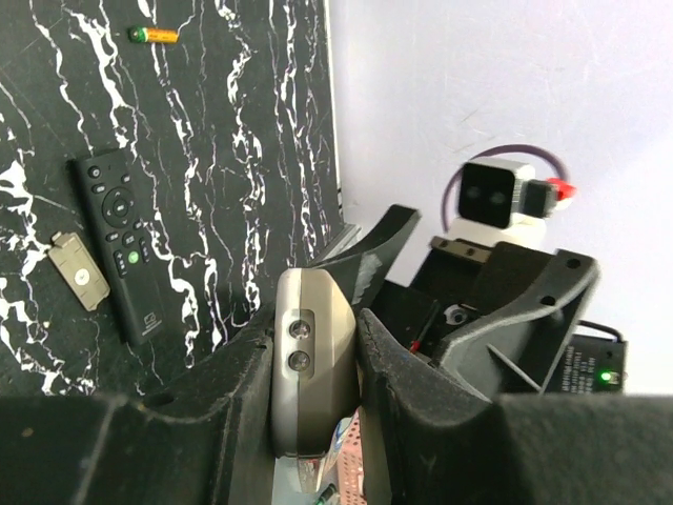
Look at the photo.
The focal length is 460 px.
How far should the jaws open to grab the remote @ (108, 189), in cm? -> about 4.0 cm
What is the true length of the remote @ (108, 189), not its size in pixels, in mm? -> about 148 mm
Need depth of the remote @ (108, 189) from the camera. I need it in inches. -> about 12.6 in
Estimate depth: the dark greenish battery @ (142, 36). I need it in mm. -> about 340 mm
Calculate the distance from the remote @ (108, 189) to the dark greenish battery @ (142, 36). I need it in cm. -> about 12.2 cm
